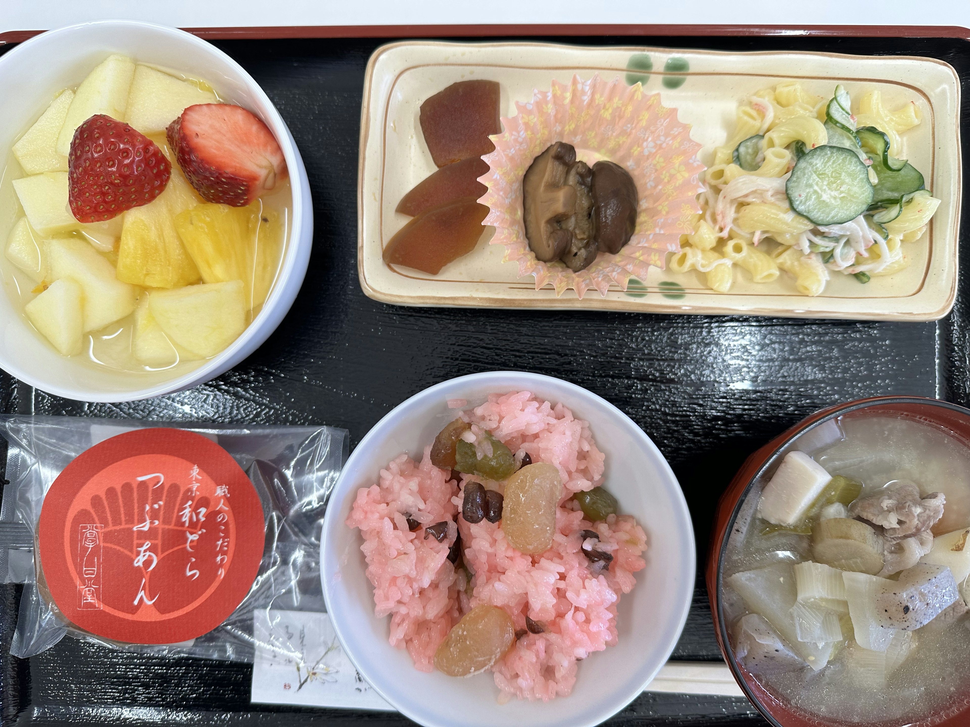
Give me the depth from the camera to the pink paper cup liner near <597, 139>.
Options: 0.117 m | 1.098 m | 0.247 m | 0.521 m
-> 0.247 m
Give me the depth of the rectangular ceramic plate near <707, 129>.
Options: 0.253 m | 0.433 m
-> 0.253 m
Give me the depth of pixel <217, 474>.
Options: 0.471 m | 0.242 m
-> 0.242 m
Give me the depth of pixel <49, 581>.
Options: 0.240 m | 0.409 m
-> 0.240 m
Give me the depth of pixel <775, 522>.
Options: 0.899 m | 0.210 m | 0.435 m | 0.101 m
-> 0.210 m
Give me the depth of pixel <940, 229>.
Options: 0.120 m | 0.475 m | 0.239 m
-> 0.239 m
